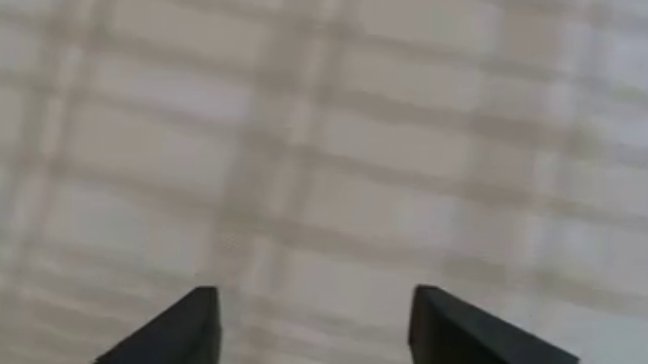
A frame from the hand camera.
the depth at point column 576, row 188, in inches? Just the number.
7.0
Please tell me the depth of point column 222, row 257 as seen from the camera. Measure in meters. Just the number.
0.163
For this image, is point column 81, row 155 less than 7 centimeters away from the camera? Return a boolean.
False
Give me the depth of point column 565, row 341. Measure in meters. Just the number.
0.171
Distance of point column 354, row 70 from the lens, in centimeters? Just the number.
17.7
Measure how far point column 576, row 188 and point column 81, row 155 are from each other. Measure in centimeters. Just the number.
14.2
